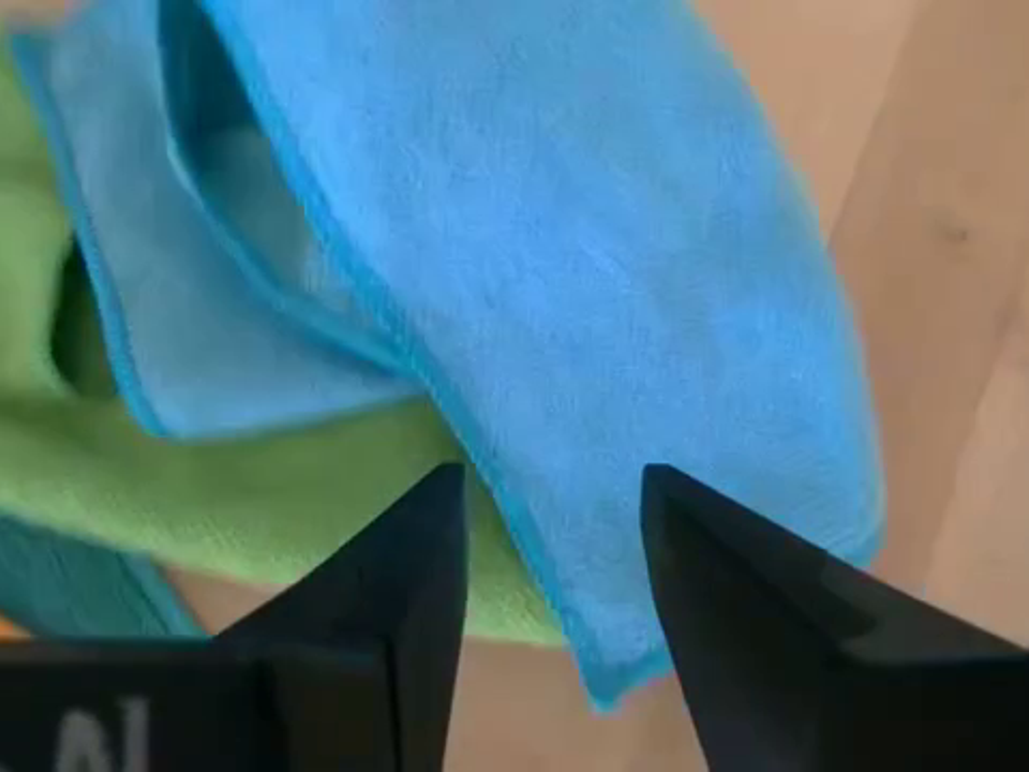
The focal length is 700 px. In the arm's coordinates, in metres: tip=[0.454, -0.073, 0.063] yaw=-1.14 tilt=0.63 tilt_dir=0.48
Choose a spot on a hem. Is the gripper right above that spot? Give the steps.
Hem: pixel (530, 562)
Going straight down, the gripper lands at: (523, 525)
Error right in the image ≈ 0.001 m
Error up in the image ≈ -0.008 m
Image right, in the arm's axes = (cos(yaw), sin(yaw)) = (cos(-1.14), sin(-1.14)) = (0.418, -0.909)
Image up, in the arm's axes = (-sin(yaw), cos(yaw)) = (0.909, 0.418)
Move = error right · image right + error up · image up = 0.001 · (0.418, -0.909) + (-0.008) · (0.909, 0.418) = (-0.007, -0.004) m
New position = tip + move = (0.454, -0.073) + (-0.007, -0.004) = (0.447, -0.077) m
Length of the move = √((-0.007)² + (-0.004)²) = 0.008 m
Lined up (within 0.02 m)? 0.008 < 0.02, so yes
